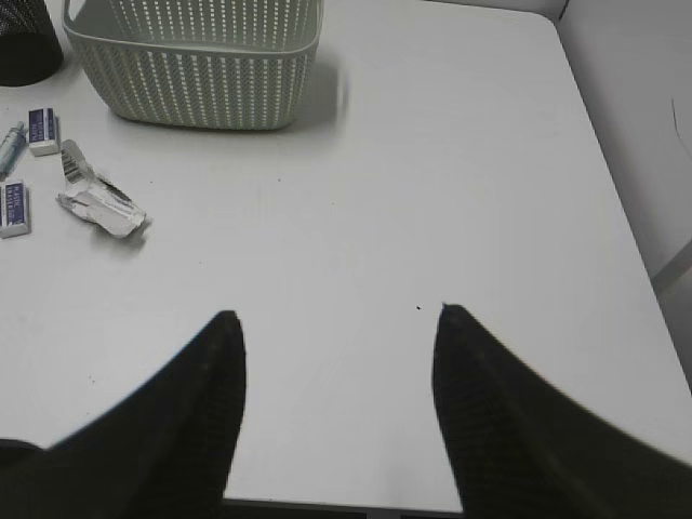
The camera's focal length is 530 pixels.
Depth check: is the spot at (71, 268) in front of the spot at (152, 450) from the camera's point of view? Answer: nope
Please report the distance between the lens and the waste paper near (101, 199). [centimeters] Answer: ~41.4 centimetres
For the spot at (331, 87) and the basket near (196, 60), whose distance to the camera is larger? Answer: the spot at (331, 87)
Depth order question: does the spot at (674, 319) come after the spot at (29, 382) going away from the camera? Answer: yep
Range to the spot at (42, 340) in centimeters? Answer: ~35.2 centimetres
The spot at (303, 37) — depth in centimeters? Answer: ~52.3 centimetres
